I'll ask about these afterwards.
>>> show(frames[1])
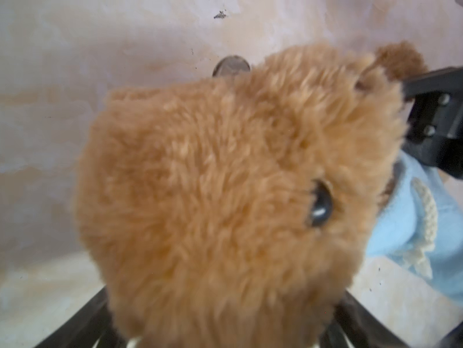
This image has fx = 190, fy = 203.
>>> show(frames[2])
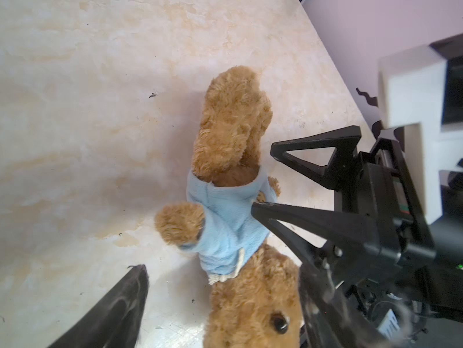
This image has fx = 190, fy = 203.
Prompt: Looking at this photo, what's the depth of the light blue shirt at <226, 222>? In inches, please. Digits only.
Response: 8.1

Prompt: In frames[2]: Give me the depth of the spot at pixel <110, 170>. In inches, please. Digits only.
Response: 10.0

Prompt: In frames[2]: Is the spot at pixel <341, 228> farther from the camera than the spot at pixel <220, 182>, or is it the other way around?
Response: spot at pixel <220, 182>

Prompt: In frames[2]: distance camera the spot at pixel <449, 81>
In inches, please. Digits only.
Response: 3.4

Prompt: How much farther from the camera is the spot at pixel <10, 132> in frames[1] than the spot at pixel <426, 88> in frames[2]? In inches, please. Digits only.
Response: 1.3

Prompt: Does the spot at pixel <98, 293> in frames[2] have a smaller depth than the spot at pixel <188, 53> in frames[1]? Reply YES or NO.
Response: NO

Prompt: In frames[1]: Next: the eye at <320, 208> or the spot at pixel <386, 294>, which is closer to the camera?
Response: eye at <320, 208>

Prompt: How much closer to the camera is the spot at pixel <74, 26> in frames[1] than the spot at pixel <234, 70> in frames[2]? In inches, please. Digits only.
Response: 2.5

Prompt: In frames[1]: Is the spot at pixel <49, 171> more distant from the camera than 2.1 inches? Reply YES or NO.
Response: YES

